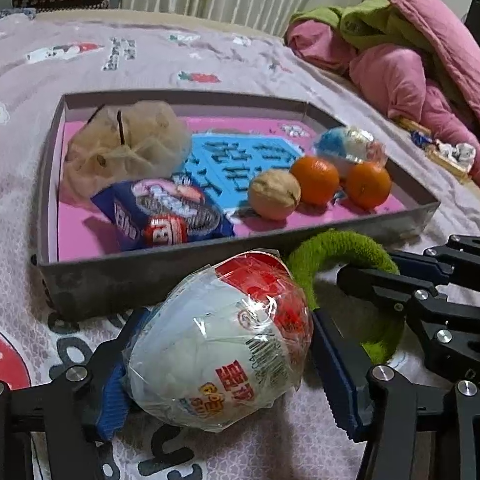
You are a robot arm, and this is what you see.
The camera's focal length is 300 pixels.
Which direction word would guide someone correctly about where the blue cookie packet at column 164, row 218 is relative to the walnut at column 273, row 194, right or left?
Left.

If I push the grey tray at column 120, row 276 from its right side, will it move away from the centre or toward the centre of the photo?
Away from the centre.

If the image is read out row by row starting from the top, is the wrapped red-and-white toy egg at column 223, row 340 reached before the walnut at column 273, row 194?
No.

